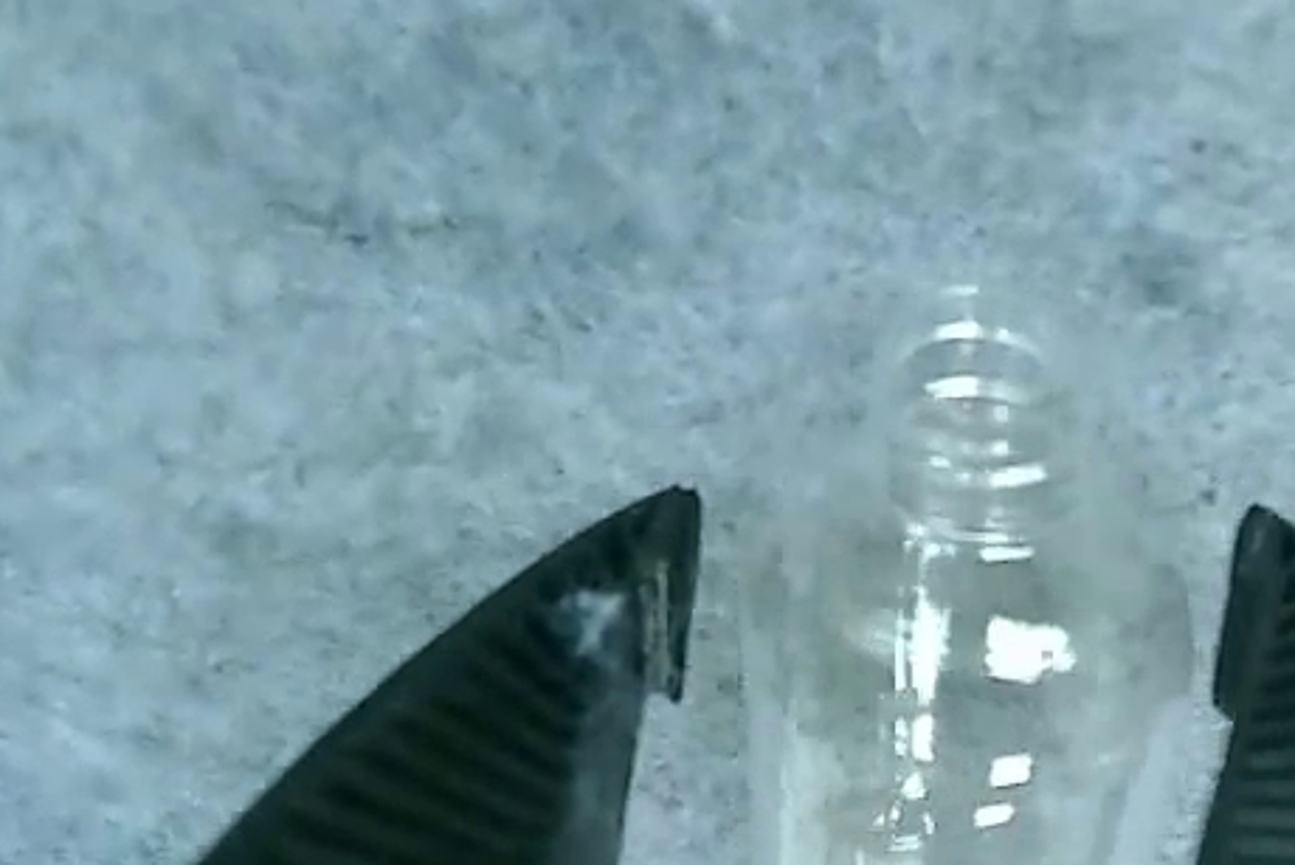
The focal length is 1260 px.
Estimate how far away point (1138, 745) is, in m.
0.15
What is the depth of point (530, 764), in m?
0.09
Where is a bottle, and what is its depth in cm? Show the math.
Pixel: (967, 638)
Edges: (744, 628), (1189, 628)
Apparent span = 1189 − 744 = 445 px
True span ≈ 5.0 cm
Depth = focal length × true span / apparent span = 1260 × 5.0 / 445 = 14.2 cm
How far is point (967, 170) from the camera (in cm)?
11.5
